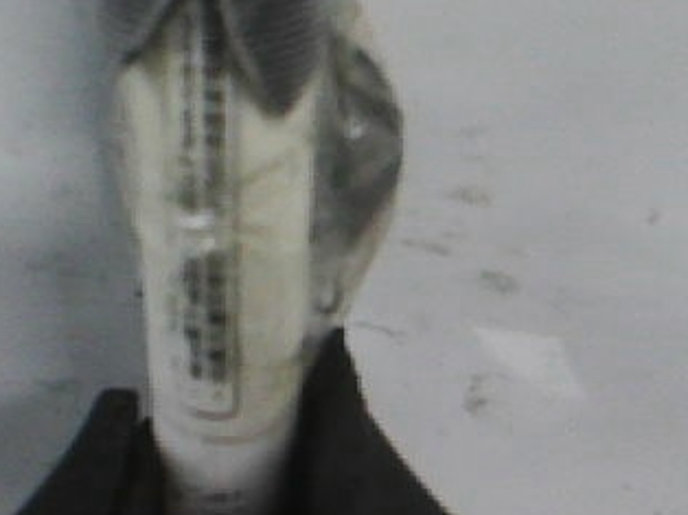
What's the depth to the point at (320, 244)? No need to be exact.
About 113 mm.
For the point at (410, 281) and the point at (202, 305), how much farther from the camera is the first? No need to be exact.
About 31 mm.
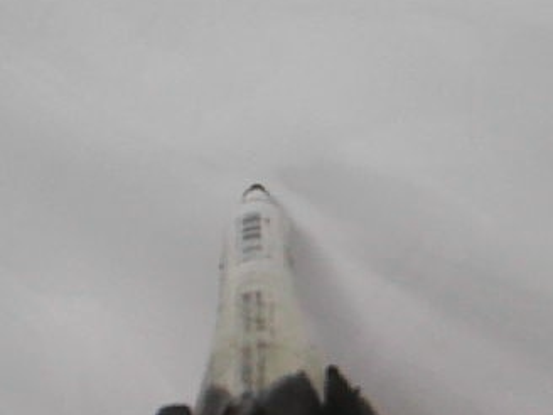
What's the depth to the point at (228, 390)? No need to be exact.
About 114 mm.
